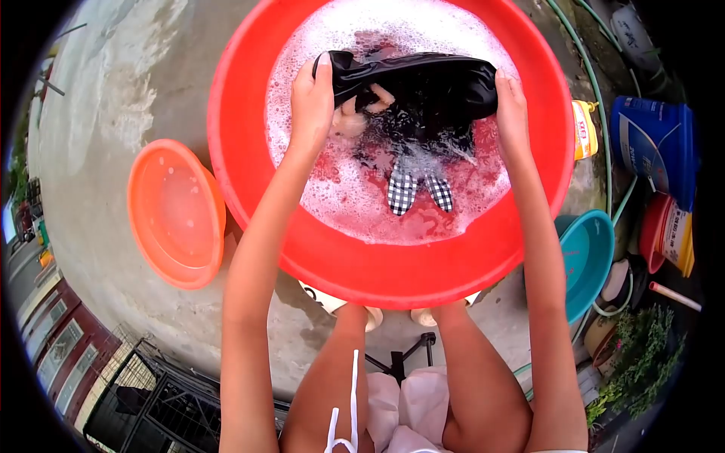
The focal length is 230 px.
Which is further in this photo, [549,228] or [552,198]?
[552,198]

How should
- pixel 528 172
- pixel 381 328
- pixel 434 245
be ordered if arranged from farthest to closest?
pixel 381 328, pixel 434 245, pixel 528 172

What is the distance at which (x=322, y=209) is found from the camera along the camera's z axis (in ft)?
1.41

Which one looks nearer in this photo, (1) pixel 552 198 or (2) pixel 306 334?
(1) pixel 552 198

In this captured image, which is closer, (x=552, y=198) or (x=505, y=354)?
(x=552, y=198)

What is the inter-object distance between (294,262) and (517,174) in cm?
32.8

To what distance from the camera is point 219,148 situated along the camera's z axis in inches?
11.18

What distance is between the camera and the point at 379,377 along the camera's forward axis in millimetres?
357

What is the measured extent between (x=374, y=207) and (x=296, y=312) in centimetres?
37.8

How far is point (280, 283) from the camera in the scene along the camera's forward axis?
21.88 inches

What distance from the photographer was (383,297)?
1.119 feet

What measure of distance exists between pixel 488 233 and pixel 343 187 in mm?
282

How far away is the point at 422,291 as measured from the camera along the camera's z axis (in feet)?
1.14

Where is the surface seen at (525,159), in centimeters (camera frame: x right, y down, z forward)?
(20.0, -7.7, 21.6)

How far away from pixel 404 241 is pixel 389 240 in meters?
0.03

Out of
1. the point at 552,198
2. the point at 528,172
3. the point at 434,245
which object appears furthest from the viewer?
the point at 434,245

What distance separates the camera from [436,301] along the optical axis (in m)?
0.34

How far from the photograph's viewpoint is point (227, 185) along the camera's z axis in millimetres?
299

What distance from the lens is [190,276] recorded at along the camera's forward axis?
1.523ft

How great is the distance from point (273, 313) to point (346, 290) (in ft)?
1.22

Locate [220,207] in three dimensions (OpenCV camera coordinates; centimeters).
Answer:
(-26.2, -3.1, 38.6)

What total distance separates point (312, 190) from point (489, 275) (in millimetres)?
337

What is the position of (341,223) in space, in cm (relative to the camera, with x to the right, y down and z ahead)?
(-3.2, -0.1, 44.0)
